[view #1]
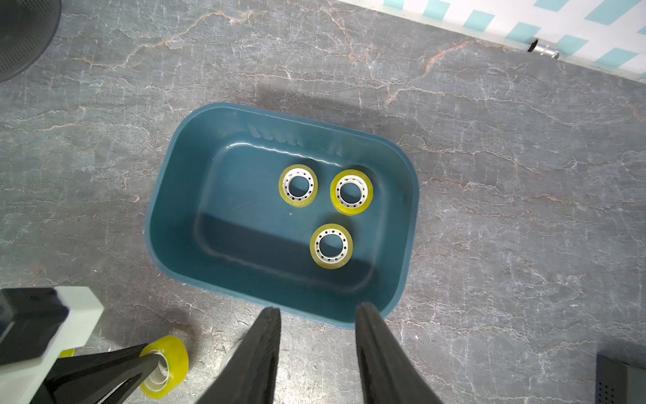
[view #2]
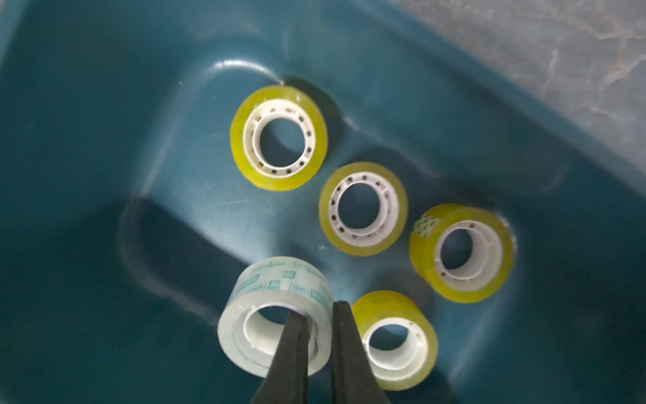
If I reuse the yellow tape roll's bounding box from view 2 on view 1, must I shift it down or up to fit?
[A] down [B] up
A
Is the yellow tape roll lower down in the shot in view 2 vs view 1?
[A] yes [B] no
B
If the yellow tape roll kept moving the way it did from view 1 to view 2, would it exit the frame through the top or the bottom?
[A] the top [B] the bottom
A
